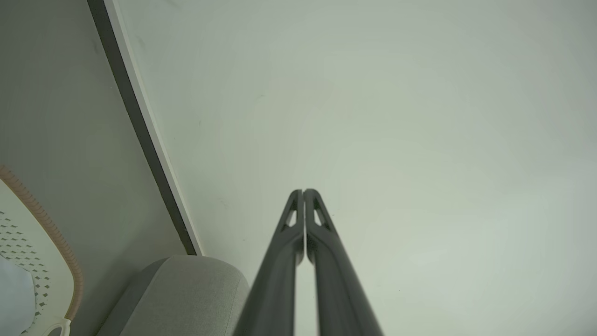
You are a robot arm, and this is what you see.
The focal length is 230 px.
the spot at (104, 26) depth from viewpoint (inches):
20.0
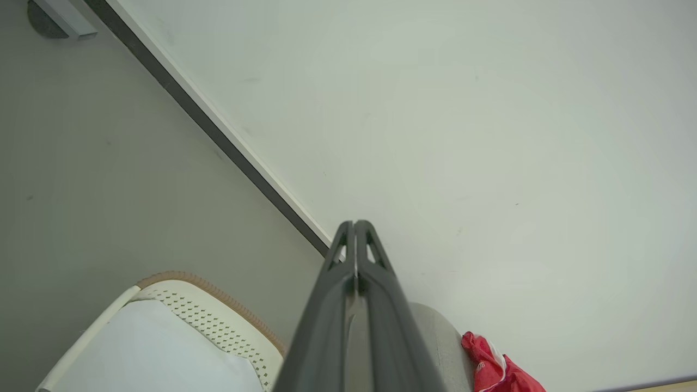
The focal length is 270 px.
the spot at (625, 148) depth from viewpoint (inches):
23.1
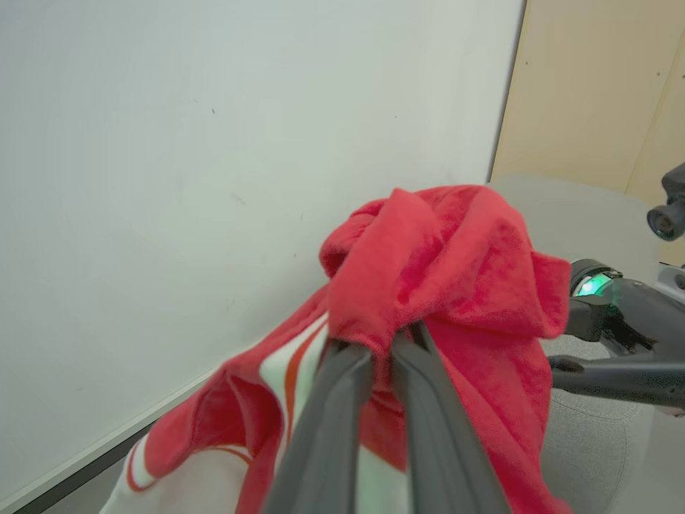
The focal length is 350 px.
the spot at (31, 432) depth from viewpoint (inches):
22.0
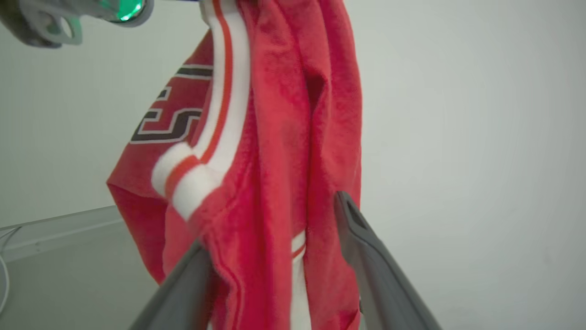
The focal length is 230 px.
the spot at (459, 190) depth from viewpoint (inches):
20.3
